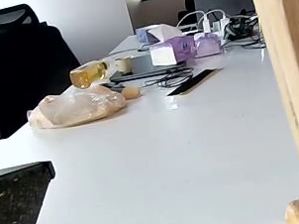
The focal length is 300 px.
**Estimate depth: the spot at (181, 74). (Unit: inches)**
35.2 inches

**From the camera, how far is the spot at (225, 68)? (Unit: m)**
0.910 metres

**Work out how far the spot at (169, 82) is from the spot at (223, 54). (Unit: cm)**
32.0 centimetres

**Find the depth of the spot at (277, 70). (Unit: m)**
0.184 metres

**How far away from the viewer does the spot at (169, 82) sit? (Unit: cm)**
85.8 centimetres

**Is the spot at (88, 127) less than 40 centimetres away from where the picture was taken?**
nope

